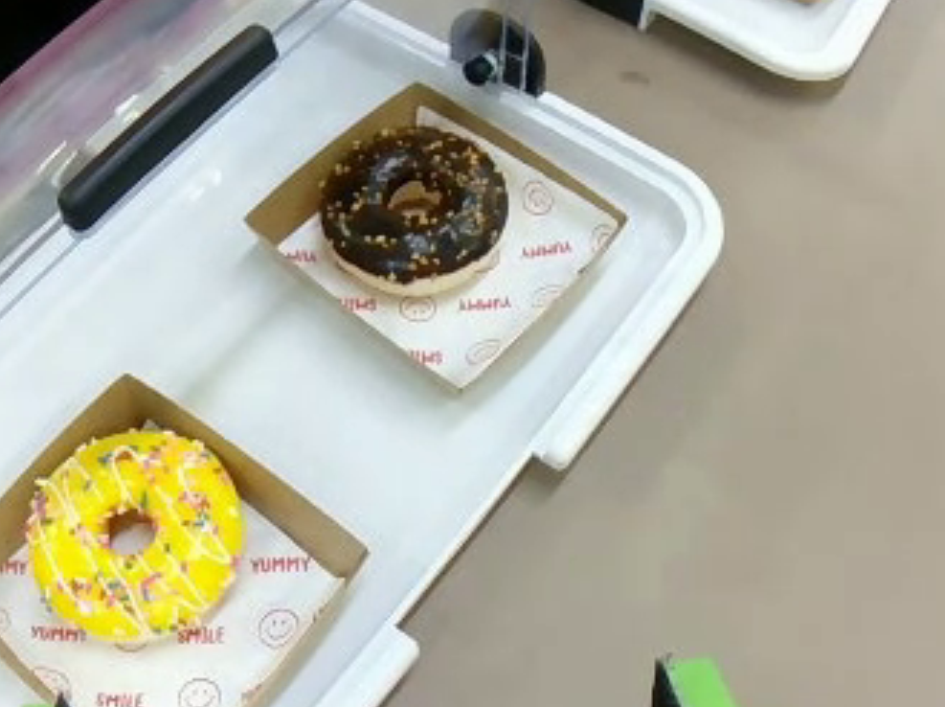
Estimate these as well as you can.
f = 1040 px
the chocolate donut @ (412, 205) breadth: 9 cm
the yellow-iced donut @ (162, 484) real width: 9 cm
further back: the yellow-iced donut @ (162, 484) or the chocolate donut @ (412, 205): The chocolate donut
